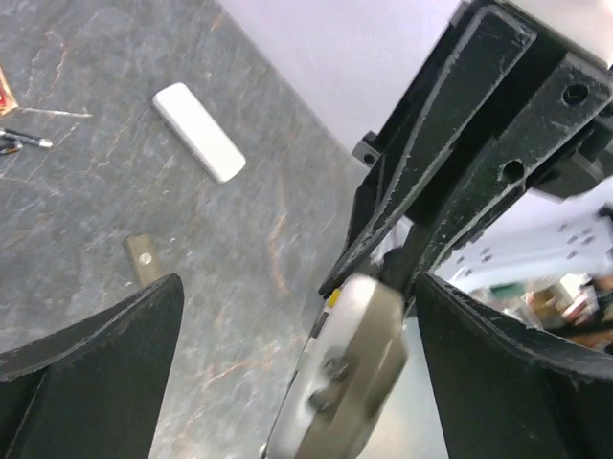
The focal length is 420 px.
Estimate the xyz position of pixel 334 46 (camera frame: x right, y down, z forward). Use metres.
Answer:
(0.047, -0.308, 0.694)

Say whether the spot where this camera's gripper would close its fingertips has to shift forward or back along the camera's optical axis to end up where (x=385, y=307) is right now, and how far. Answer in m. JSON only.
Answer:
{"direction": "back", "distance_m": 0.052}

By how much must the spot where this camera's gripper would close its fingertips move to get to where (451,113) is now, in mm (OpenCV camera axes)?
(58, -63, 6)

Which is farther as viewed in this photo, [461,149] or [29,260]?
[29,260]

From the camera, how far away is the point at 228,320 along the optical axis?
0.469m

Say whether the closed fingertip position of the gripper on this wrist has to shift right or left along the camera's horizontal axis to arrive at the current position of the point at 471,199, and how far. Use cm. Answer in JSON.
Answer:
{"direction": "right", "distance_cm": 6.7}

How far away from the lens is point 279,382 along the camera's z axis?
48.7cm

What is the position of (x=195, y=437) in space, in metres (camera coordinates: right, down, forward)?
(-0.107, 0.201, 0.396)

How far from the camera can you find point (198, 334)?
437mm

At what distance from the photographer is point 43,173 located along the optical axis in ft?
1.261

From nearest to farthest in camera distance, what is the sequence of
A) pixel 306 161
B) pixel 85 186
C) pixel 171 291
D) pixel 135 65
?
pixel 171 291 < pixel 85 186 < pixel 135 65 < pixel 306 161

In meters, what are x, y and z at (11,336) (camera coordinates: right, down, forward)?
(-0.235, 0.085, 0.324)

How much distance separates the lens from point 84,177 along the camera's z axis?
0.411 meters

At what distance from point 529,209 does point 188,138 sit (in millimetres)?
409

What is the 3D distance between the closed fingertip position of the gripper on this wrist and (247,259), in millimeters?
378

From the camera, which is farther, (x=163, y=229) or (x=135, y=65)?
(x=135, y=65)

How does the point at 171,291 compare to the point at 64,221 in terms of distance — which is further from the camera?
the point at 64,221

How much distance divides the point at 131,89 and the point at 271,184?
0.218 meters

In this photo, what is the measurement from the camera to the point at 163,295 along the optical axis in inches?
4.97

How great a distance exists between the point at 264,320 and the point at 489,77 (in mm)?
408

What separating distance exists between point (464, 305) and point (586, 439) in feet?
0.158

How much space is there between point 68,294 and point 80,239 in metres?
0.053

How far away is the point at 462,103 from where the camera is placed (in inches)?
6.08

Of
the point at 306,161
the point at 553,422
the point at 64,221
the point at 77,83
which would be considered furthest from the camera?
the point at 306,161

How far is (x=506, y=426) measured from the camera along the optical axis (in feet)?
0.272

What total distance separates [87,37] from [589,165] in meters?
0.511

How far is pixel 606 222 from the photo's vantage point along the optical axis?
17.12 inches
